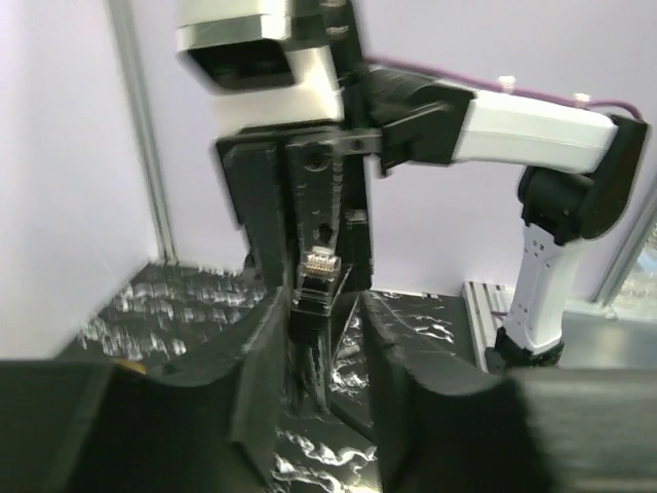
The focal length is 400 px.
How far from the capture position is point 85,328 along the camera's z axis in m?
0.750

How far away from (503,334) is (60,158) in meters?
0.759

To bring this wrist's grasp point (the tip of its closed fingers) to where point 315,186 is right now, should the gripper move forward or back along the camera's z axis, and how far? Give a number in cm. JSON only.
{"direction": "forward", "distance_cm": 3.4}

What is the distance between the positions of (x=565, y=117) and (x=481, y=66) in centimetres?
40.2

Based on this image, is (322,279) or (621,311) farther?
(621,311)

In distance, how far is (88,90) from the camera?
69.6cm

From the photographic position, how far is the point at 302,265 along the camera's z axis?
7.41 inches

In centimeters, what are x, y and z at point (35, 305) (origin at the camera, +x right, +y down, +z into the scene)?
(-47.7, 9.0, 64.1)

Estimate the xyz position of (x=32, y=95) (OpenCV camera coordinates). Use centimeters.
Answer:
(-44.2, -23.1, 58.8)

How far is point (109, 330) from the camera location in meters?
0.751

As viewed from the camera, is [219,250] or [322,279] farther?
[219,250]

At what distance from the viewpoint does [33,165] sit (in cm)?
60.3

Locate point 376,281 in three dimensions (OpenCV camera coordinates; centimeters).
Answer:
(10.9, 7.5, 94.5)

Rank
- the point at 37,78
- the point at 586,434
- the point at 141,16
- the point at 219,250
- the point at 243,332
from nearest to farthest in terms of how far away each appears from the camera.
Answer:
the point at 586,434
the point at 243,332
the point at 37,78
the point at 141,16
the point at 219,250

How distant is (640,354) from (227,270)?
2.832ft

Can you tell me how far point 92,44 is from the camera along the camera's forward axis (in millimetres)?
690

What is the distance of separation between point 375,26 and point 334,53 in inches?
20.30

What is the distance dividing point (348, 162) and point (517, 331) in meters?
0.468

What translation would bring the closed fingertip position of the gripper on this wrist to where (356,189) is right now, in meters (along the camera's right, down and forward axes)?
(0.016, -0.052, 0.067)

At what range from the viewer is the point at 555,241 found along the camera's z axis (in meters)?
0.445

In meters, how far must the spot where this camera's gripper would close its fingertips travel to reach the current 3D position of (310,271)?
0.039

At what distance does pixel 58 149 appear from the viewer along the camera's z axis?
2.114 feet

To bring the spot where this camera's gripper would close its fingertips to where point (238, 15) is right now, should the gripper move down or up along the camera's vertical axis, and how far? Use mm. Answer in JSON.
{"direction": "up", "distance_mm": 108}

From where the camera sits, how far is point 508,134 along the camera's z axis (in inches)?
12.91

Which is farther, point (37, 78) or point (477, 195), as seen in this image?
point (477, 195)

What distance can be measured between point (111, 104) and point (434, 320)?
0.763 m

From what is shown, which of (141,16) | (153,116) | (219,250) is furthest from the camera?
(219,250)
